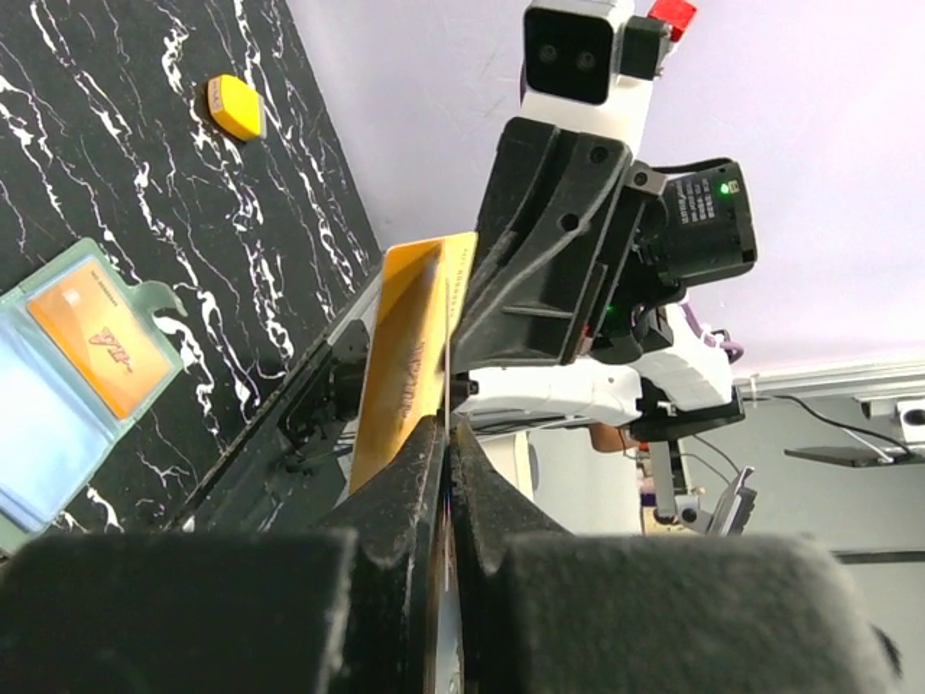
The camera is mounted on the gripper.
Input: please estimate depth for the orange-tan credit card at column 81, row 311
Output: The orange-tan credit card at column 81, row 311 sits about 329 mm away.
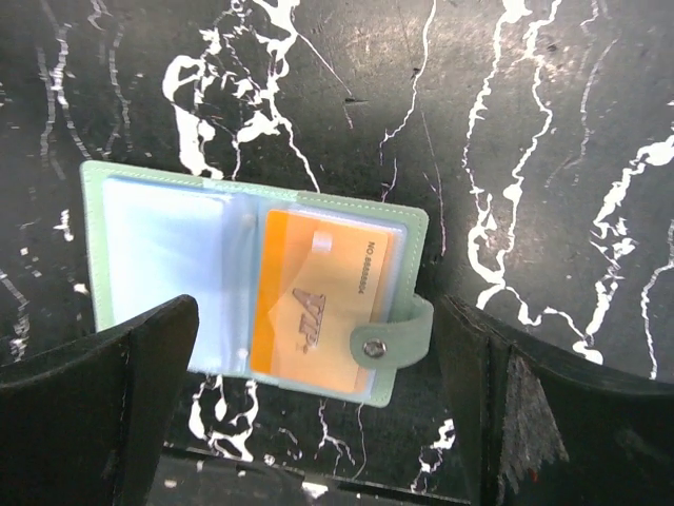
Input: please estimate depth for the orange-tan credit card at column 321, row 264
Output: The orange-tan credit card at column 321, row 264 sits about 186 mm away.
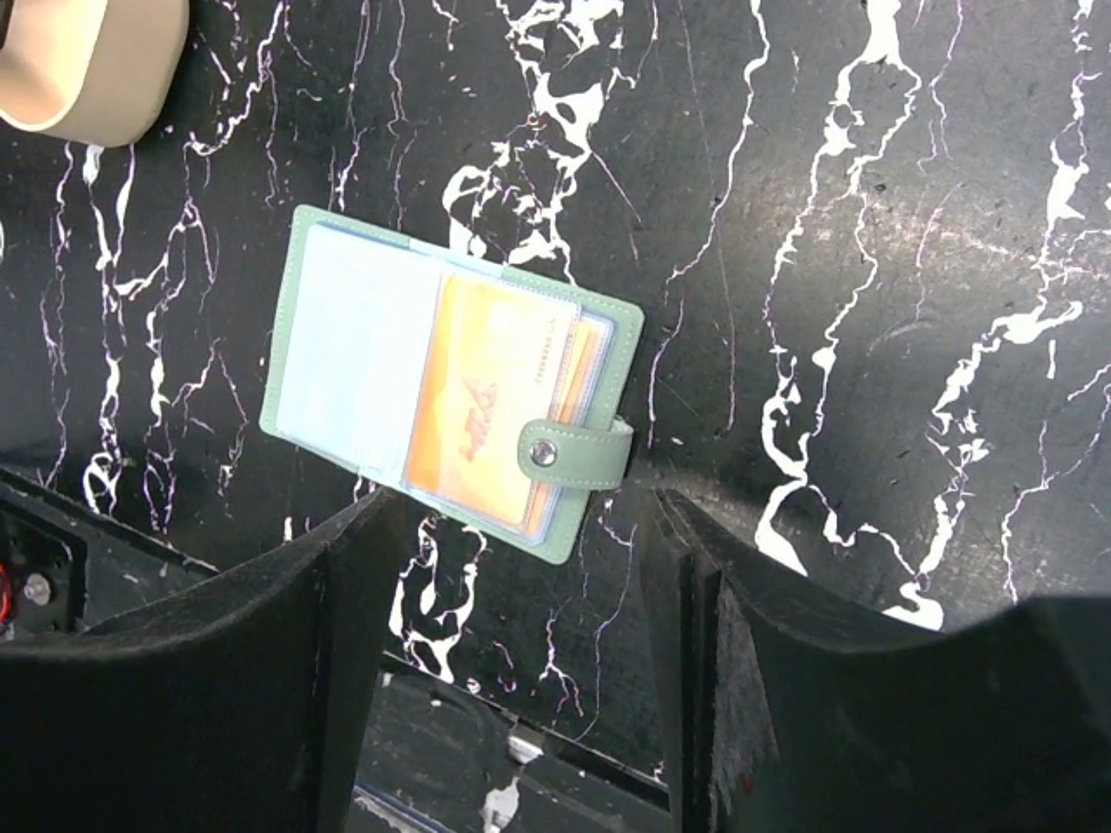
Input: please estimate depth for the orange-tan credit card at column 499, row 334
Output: The orange-tan credit card at column 499, row 334 sits about 257 mm away.
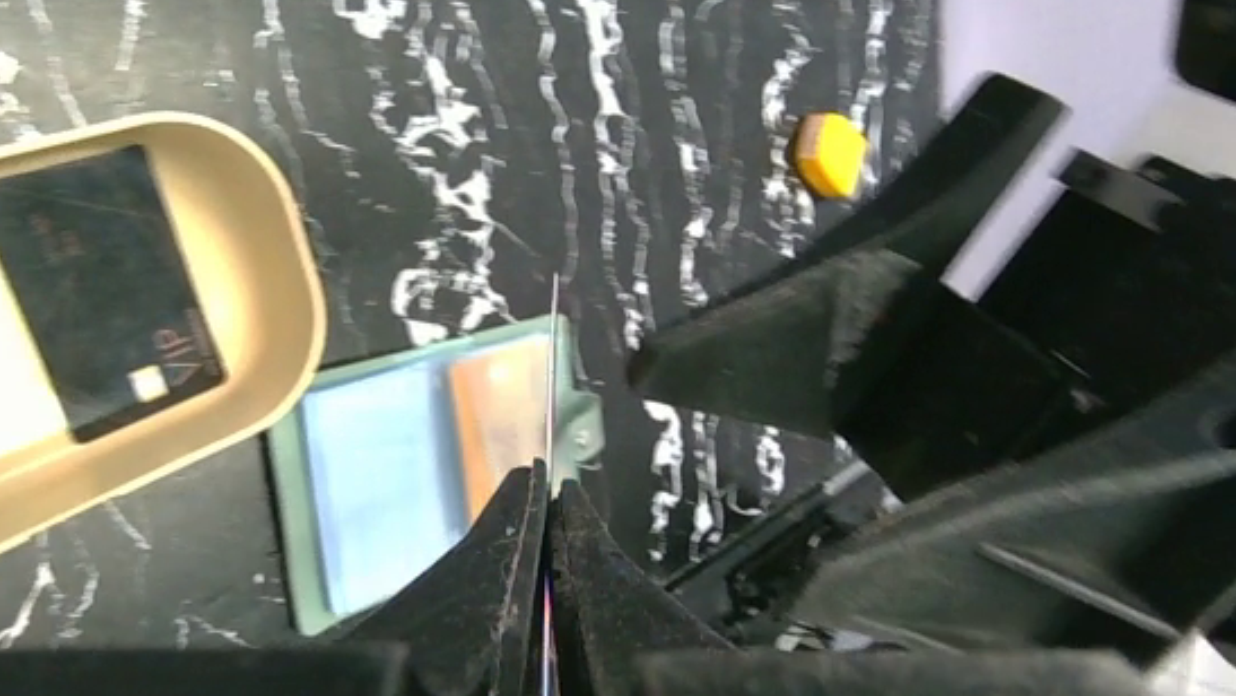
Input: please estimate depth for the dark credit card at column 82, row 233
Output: The dark credit card at column 82, row 233 sits about 275 mm away.
